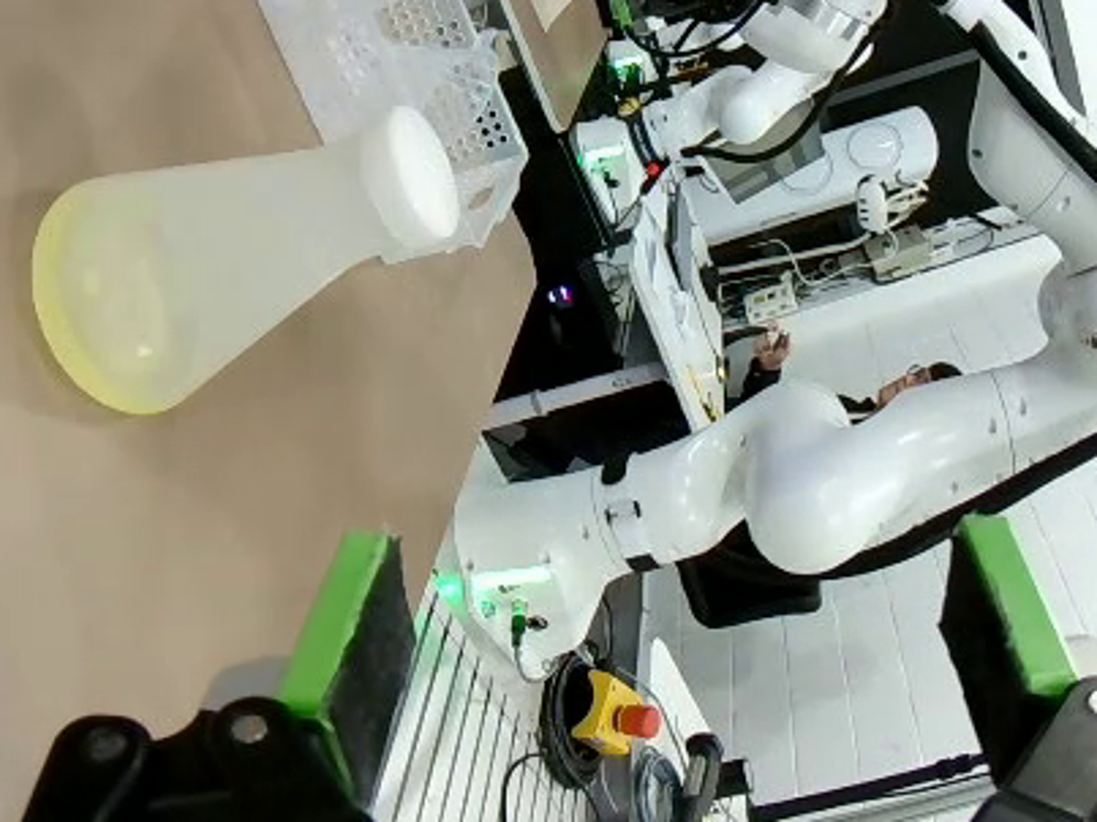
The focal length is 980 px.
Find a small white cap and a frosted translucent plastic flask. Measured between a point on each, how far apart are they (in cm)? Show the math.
Small white cap: pixel (404, 164), depth ~ 33.1 cm
Frosted translucent plastic flask: pixel (170, 270), depth ~ 33.7 cm
Difference across the image ~ 10.3 cm
Depth difference = 33.7 - 33.1 = 0.6 cm
Total distance = sqrt(difference across the image**2 + depth difference**2) = sqrt(10.3**2 + 0.6**2) = 10.3 cm
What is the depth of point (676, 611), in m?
3.593
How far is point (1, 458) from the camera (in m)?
0.298
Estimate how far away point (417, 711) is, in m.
0.759
